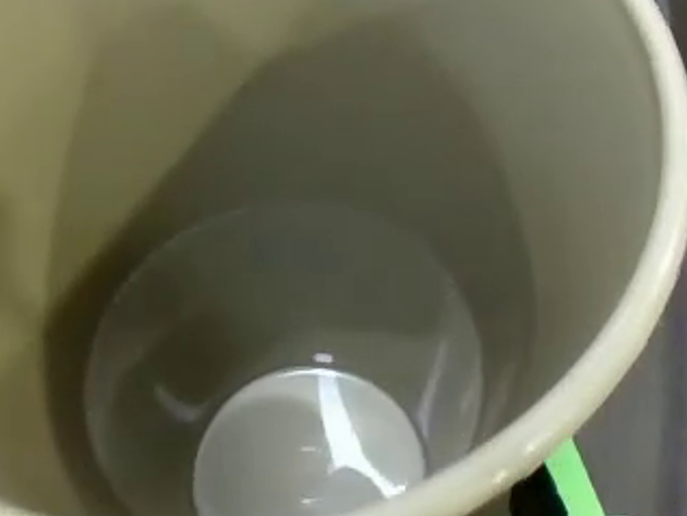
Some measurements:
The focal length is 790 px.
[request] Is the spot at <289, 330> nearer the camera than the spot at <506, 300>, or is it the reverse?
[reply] The spot at <506, 300> is closer to the camera.
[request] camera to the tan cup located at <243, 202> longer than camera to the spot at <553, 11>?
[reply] yes
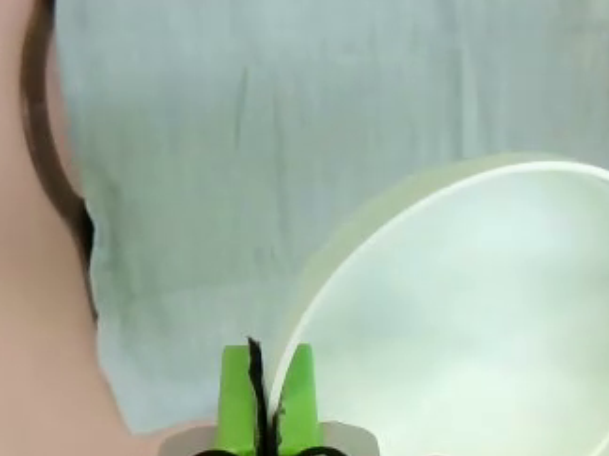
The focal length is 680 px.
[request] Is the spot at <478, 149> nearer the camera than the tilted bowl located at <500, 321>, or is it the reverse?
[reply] The tilted bowl located at <500, 321> is closer to the camera.
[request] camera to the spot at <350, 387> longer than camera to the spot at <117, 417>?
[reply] no
